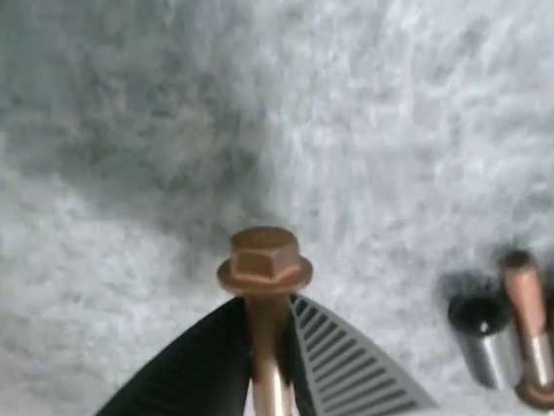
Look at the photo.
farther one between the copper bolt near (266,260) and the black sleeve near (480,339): the black sleeve
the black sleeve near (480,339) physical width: 17 millimetres
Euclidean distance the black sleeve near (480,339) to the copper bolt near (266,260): 70 millimetres
